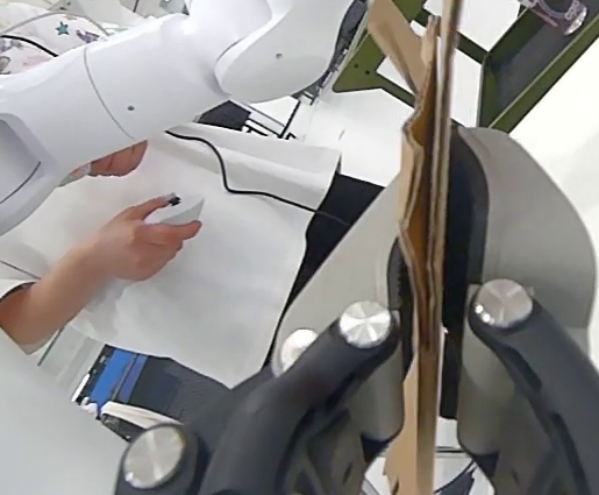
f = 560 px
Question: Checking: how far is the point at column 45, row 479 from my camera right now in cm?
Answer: 42.6

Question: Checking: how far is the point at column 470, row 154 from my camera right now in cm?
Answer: 10.5

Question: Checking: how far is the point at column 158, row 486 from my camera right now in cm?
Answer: 7.6

